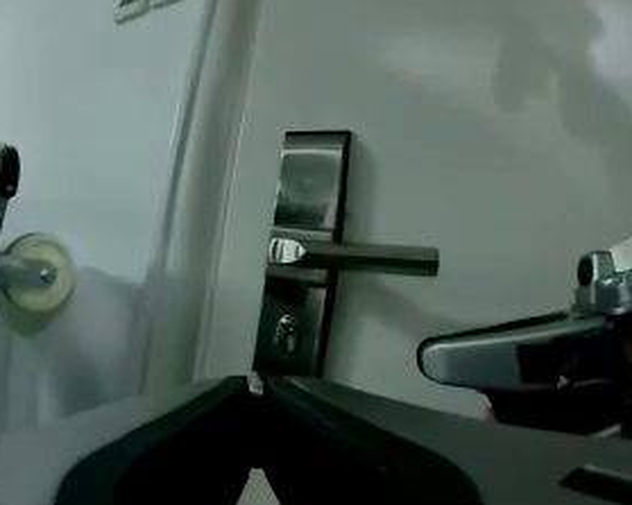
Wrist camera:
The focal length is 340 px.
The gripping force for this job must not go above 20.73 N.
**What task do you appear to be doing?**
I seem to be reaching for a door handle, probably to open the door.

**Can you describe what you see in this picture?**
A dark gripper is in front of a pale door with a metal lever handle on a tall backplate, with a round pale wheel-like object at the left and a metal and black mechanical part at the right.

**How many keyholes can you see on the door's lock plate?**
There is one keyhole.

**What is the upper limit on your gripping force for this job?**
20.73 N

**Tell me the distance between the plate at <309, 229> and the keyhole cylinder at <284, 334>. Reply in plain English.**
Close to 101mm.

**Which one is deeper in the image, pixel <82, 148> or the plate at <309, 229>? Reply in plain English.**
Pixel <82, 148>, I'd say.

